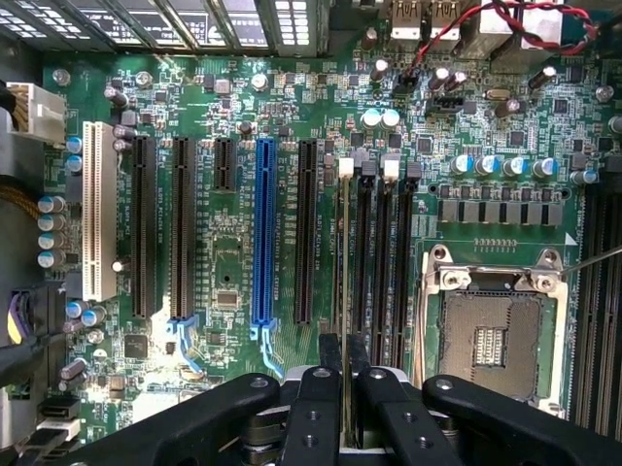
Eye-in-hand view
Prompt: Check whether the distance from the camera to the spot at pixel column 19, row 338 is below 40 centimetres. Answer yes or no.
Response: yes

Prompt: Give the 3D distance separating the spot at pixel column 169, row 69 and the spot at pixel column 567, row 258. I need it in centimeters. Roughly is fine. Don't use digits.
Response: twenty-two centimetres

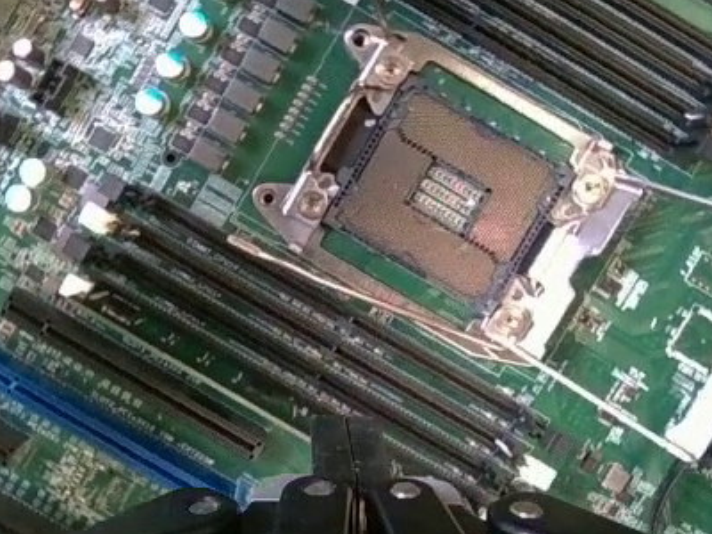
Prompt: Check whether the distance from the camera to the spot at pixel column 113, row 442 is below 39 centimetres. Answer yes or no.
Response: yes

Prompt: Give the 3D distance separating the spot at pixel column 641, row 444 and the spot at pixel column 289, row 109. I need it in centimeters. Roughly is fine. Don't use digits.
Response: fifteen centimetres

